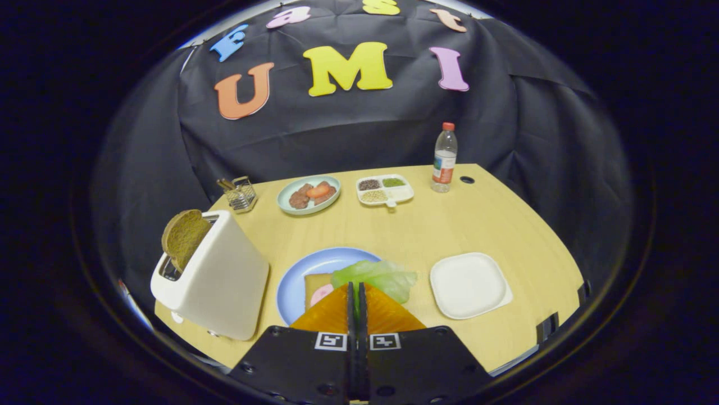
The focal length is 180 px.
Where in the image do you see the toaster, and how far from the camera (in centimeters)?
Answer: x=221, y=278, 16.6 centimetres
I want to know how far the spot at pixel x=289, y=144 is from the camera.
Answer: Approx. 71.8 centimetres.
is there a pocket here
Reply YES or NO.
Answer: NO.
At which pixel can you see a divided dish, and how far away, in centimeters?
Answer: x=385, y=190, 53.8 centimetres
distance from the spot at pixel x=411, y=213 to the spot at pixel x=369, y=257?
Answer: Approx. 20.5 centimetres.
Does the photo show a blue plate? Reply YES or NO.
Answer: YES.
